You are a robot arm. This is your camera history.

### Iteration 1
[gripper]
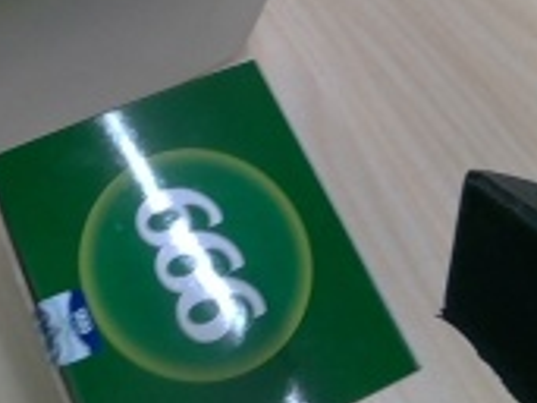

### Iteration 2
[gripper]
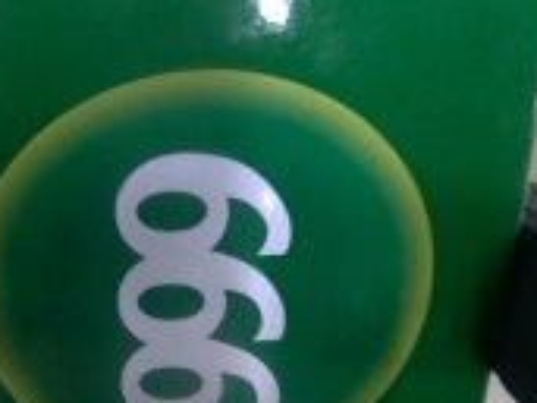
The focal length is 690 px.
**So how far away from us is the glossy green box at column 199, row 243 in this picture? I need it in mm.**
~76 millimeters

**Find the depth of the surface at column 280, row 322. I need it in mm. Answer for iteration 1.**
~160 millimeters

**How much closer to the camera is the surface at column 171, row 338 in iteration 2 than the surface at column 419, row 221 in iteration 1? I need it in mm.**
174 millimeters

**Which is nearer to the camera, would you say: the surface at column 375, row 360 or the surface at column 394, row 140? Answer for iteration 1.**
the surface at column 375, row 360

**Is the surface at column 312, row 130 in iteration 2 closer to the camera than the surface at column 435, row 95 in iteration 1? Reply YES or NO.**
YES

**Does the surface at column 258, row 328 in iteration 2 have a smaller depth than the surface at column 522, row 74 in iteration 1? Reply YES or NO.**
YES

